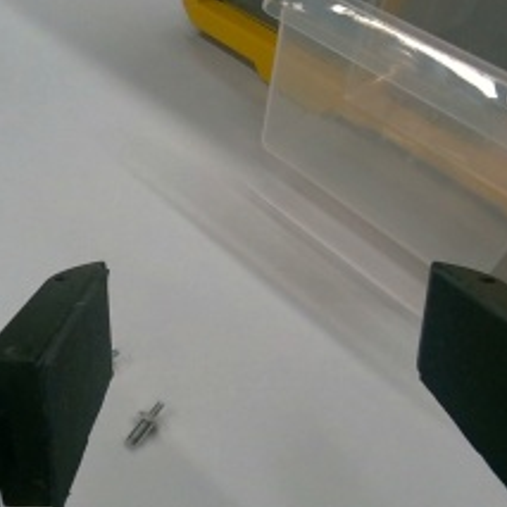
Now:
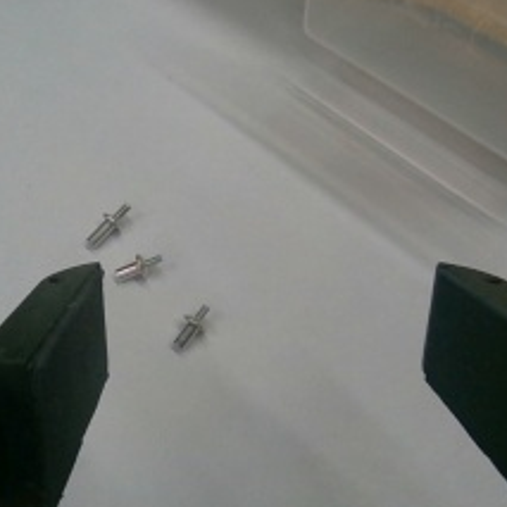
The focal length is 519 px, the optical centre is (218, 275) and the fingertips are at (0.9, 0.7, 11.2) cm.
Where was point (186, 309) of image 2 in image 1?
[141, 405]
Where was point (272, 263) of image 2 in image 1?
[227, 360]
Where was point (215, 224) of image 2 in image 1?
[173, 320]
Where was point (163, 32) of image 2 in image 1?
[131, 131]
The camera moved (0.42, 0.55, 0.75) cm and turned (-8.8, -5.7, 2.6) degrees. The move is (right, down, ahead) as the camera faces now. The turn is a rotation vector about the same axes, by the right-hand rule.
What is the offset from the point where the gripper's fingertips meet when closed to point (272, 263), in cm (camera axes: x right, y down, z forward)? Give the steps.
Same point in image 1: (227, 360)
Lens distortion: small
Without the rotation = (227, 360) rotated by (8.8, 5.7, -2.6) degrees = (281, 278)
Shift in y = 278 - 263 = 15 px
Pixels from centre = 278 - 275 = 3 px
Depth = (focal length · move down - pixels from centre · move ahead) / shift = (519 · 0.55 - 3 · 0.75) / 15 = (285.45 - 2.25) / 15 = 283.2 / 15 = 18.9 cm
Right of the camera = (x - centre x) · depth / focal length = (272 - 218) · 18.9 / 519 = 2.0 cm
Down from the camera = (y - centre y) · depth / focal length = (263 - 275) · 18.9 / 519 = -0.4 cm
From the fingertips = (right, down, depth) - fingertips = (2.0, -0.4, 18.9) - (0.9, 0.7, 11.2) = (1.1, -1.1, 7.7) cm
Is that point where the fingertips would close? no
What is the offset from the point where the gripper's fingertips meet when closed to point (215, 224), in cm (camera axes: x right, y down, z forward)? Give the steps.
Same point in image 1: (173, 320)
Lens distortion: small, but the point shifts too little to triangulate reliably
Depth ≈ 20.1 cm
Right of the camera = (x - centre x) · depth / focal length = (215 - 218) · 20.1 / 519 = -0.1 cm
Down from the camera = (y - centre y) · depth / focal length = (224 - 275) · 20.1 / 519 = -2.0 cm
From the fingertips = (right, down, depth) - fingertips = (-0.1, -2.0, 20.1) - (0.9, 0.7, 11.2) = (-1.0, -2.7, 8.9) cm
Is that point where the fingertips would close? no
